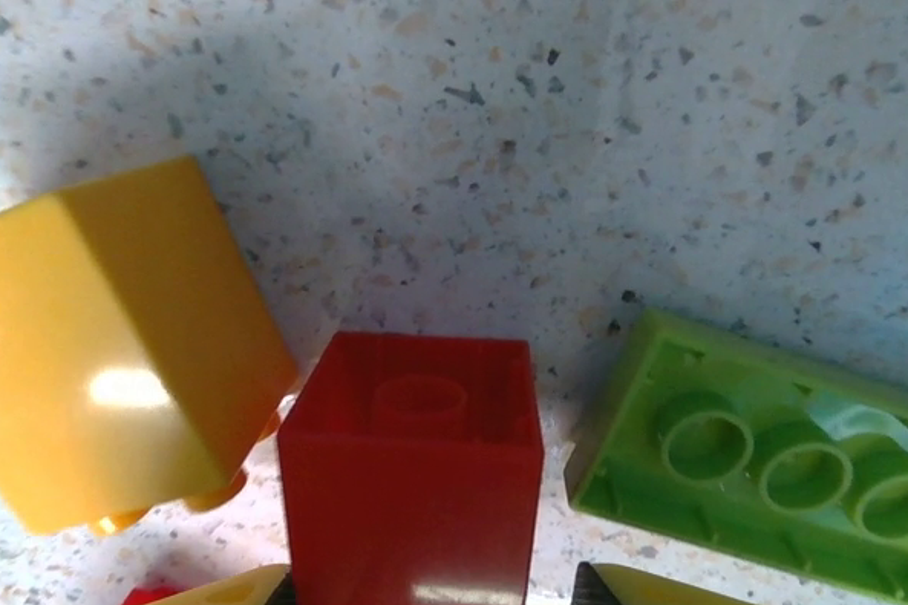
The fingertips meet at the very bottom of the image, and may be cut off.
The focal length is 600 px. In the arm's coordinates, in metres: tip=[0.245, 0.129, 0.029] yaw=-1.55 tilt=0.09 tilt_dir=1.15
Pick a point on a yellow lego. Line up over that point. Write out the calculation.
Yellow lego: pixel (101, 342)
Going straight down, the gripper lands at: (441, 593)
Error right in the image ≈ -0.037 m
Error up in the image ≈ 0.046 m
Image right, in the arm's axes = (cos(yaw), sin(yaw)) = (cos(-1.55), sin(-1.55)) = (0.021, -1.000)
Image up, in the arm's axes = (-sin(yaw), cos(yaw)) = (1.000, 0.021)
Move = error right × image right + error up × image up = -0.037 × (0.021, -1.000) + 0.046 × (1.000, 0.021) = (0.045, 0.038) m
Goal = tip + move = (0.245, 0.129) + (0.045, 0.038) = (0.290, 0.167) m
Distance to move = √(0.045² + 0.038²) = 0.059 m
Lined up already (within 0.02 m)? 0.059 ≥ 0.02, so no
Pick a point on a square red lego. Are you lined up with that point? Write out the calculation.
Square red lego: pixel (408, 503)
Going straight down, the gripper lands at: (441, 593)
Error right in the image ≈ -0.002 m
Error up in the image ≈ 0.025 m
Image right, in the arm's axes = (cos(yaw), sin(yaw)) = (cos(-1.55), sin(-1.55)) = (0.021, -1.000)
Image up, in the arm's axes = (-sin(yaw), cos(yaw)) = (1.000, 0.021)
Move = error right × image right + error up × image up = -0.002 × (0.021, -1.000) + 0.025 × (1.000, 0.021) = (0.025, 0.003) m
Goal = tip + move = (0.245, 0.129) + (0.025, 0.003) = (0.270, 0.132) m
Distance to move = √(0.025² + 0.003²) = 0.025 m
Lined up (within 0.02 m)? 0.025 ≥ 0.02, so no
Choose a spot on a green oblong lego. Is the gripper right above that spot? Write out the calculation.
Green oblong lego: pixel (760, 457)
Going straight down, the gripper lands at: (441, 593)
Error right in the image ≈ 0.048 m
Error up in the image ≈ 0.020 m
Image right, in the arm's axes = (cos(yaw), sin(yaw)) = (cos(-1.55), sin(-1.55)) = (0.021, -1.000)
Image up, in the arm's axes = (-sin(yaw), cos(yaw)) = (1.000, 0.021)
Move = error right × image right + error up × image up = 0.048 × (0.021, -1.000) + 0.020 × (1.000, 0.021) = (0.021, -0.048) m
Goal = tip + move = (0.245, 0.129) + (0.021, -0.048) = (0.266, 0.081) m
Distance to move = √(0.021² + (-0.048)²) = 0.052 m
Lined up (within 0.02 m)? 0.052 ≥ 0.02, so no
